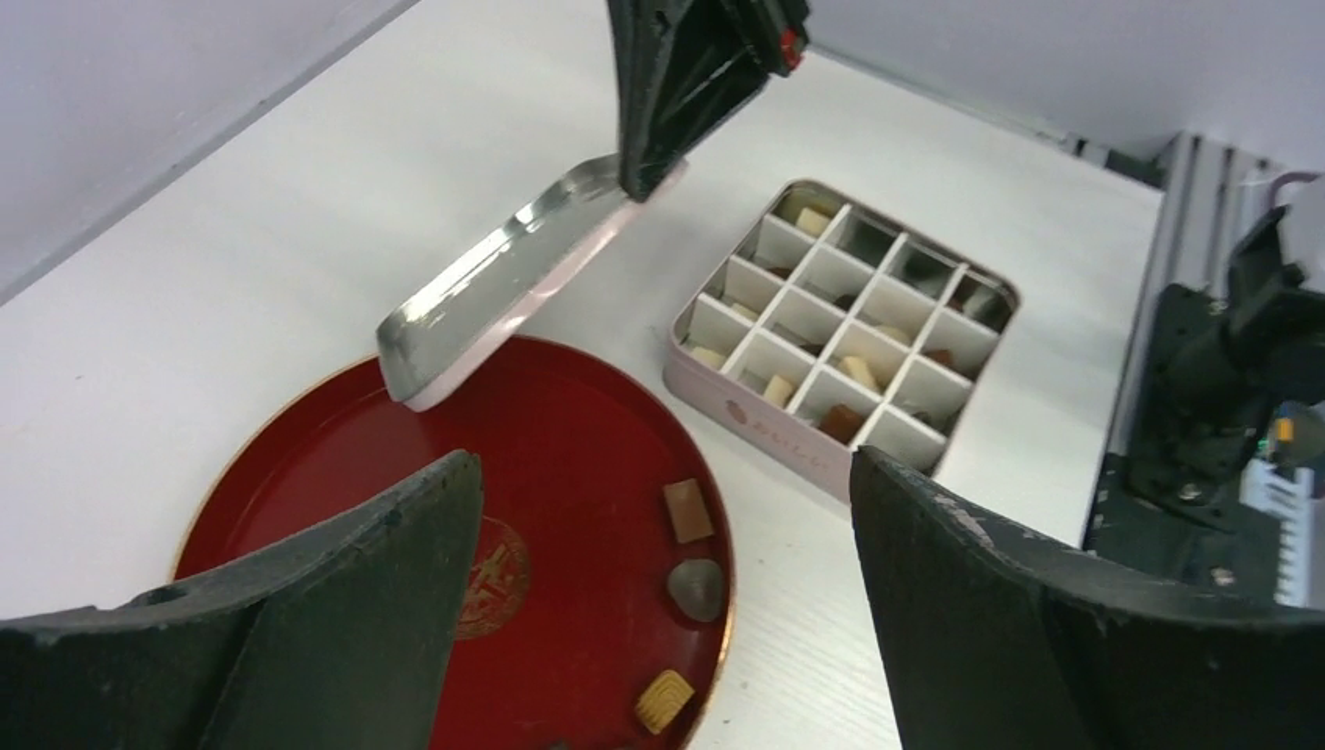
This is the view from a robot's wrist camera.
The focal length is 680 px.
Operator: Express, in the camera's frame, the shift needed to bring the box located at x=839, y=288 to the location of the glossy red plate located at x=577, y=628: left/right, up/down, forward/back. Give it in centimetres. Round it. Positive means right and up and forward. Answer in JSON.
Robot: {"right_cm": -17, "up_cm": -20, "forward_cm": -10}
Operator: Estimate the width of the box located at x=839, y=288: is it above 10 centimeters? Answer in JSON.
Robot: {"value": true}
